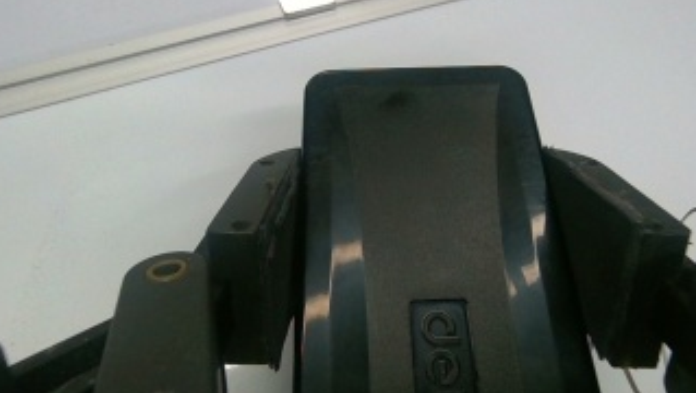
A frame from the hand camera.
Prompt: Pixel (598, 239) — depth in mm?
Response: about 71 mm

Prompt: distance camera pixel (513, 278)
Use mm.
Response: about 74 mm

Prompt: Verify: pixel (690, 217) has smaller depth from the camera than pixel (413, 319).
Response: nope

Prompt: Seen from the camera, which is farther off, pixel (664, 112) or pixel (476, 258)?
Response: pixel (664, 112)

